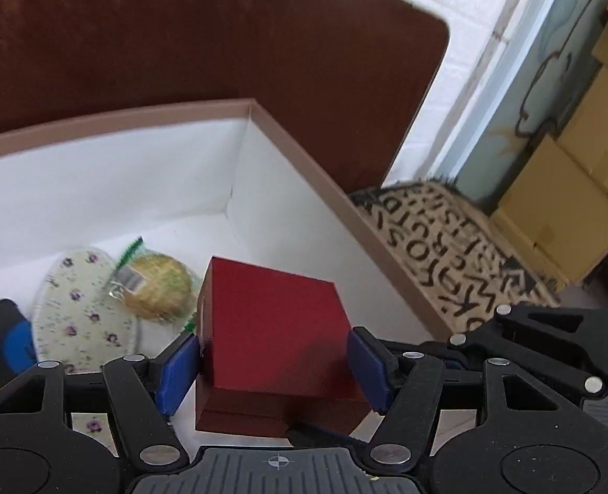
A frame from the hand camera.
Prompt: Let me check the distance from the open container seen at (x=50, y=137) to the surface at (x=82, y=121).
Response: approximately 0.023m

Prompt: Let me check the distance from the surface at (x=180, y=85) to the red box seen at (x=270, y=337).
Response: approximately 0.191m

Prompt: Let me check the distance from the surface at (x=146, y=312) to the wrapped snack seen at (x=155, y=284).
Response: approximately 0.020m

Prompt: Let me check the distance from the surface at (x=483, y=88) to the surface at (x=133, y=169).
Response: approximately 0.571m

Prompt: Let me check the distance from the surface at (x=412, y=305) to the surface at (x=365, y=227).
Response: approximately 0.053m

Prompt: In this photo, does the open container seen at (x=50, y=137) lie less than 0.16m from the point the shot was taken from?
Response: no

